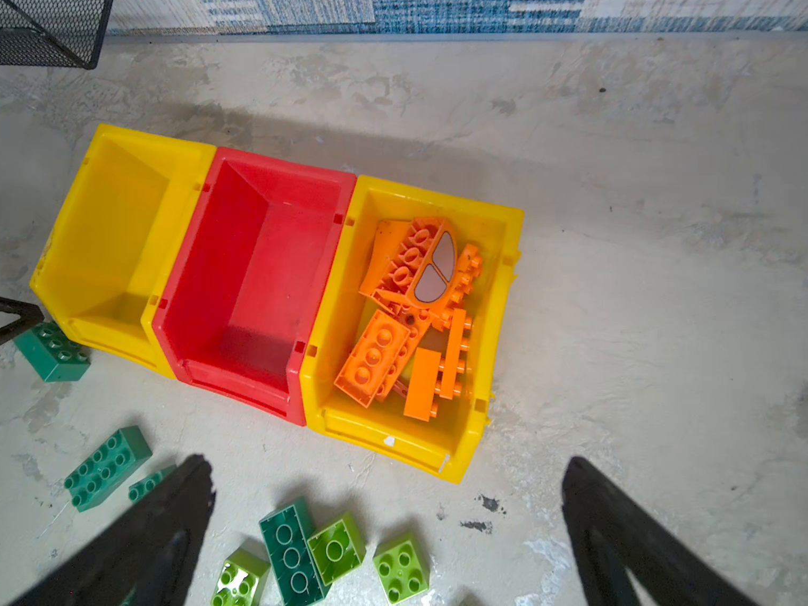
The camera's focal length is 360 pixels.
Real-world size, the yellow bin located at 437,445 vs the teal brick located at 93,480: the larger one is the yellow bin.
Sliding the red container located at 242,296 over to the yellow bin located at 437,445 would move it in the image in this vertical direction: down.
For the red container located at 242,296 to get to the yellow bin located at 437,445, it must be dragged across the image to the right.
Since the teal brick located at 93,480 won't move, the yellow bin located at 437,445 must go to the left in the image to meet it.
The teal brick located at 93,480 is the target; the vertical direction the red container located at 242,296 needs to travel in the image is down.
